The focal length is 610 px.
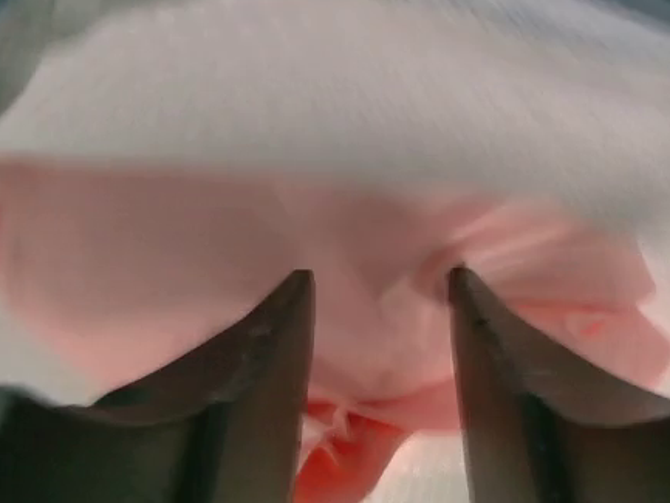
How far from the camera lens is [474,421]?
0.11 meters

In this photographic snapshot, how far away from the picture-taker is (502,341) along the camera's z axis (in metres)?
0.10

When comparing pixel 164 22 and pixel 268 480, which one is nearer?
pixel 268 480

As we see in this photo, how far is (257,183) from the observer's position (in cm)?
17.2

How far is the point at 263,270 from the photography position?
0.18 meters

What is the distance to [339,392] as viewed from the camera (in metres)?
0.18

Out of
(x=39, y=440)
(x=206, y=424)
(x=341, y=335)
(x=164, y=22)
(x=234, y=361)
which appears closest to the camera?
(x=39, y=440)

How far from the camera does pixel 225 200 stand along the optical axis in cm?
17.0

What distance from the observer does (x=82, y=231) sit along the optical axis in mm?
162

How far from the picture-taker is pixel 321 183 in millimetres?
178

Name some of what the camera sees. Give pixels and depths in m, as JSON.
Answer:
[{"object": "pink fabric bra", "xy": [181, 253], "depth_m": 0.171}]

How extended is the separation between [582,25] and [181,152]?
0.16m

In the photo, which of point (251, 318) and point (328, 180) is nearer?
point (251, 318)

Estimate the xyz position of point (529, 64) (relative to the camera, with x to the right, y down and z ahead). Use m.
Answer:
(0.070, -0.068, 0.211)

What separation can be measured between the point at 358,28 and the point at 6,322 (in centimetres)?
12.8

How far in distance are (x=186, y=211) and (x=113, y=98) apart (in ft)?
0.11

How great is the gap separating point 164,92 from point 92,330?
0.07 metres

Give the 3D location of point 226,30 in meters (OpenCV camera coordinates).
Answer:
(-0.029, -0.059, 0.160)
